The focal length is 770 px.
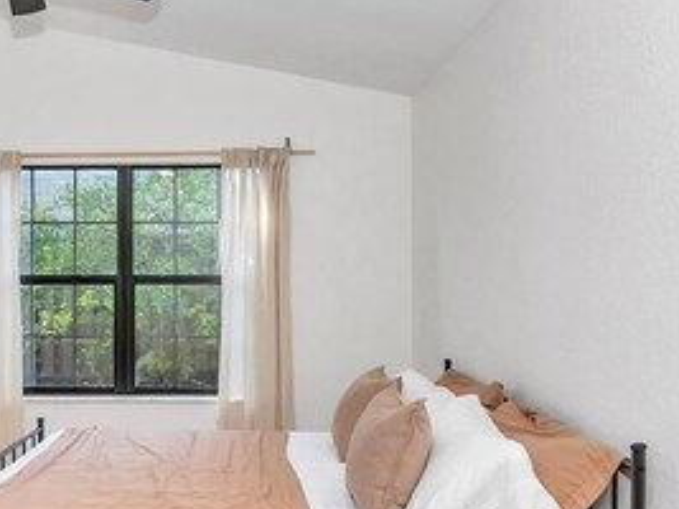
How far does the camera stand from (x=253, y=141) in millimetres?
4820

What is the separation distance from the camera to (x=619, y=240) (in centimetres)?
232

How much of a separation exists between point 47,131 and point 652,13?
3.63 m

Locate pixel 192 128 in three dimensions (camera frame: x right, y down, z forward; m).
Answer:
(-0.93, -0.78, 4.77)

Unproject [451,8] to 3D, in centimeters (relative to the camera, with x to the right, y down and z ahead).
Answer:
(45, -104, 344)

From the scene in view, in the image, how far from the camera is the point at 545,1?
2867 millimetres

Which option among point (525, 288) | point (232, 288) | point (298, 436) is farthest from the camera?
point (232, 288)

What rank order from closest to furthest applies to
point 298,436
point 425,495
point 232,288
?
point 425,495, point 298,436, point 232,288

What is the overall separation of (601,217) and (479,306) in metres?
1.22

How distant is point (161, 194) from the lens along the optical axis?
484cm

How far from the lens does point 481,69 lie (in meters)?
3.58

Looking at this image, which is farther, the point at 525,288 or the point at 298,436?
the point at 298,436

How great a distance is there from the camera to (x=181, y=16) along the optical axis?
410 cm

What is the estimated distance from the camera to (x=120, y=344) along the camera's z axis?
15.6ft

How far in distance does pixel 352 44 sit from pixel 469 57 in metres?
0.65

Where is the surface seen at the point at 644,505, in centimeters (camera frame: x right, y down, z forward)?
(79, 67, 215)

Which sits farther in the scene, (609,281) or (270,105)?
(270,105)

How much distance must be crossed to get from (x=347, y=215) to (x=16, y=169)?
2.07 m

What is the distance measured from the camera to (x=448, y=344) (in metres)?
4.07

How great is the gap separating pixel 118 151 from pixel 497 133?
2419 mm

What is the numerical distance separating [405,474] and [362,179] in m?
2.84

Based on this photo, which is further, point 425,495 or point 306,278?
point 306,278

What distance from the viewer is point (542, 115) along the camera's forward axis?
2.91 metres
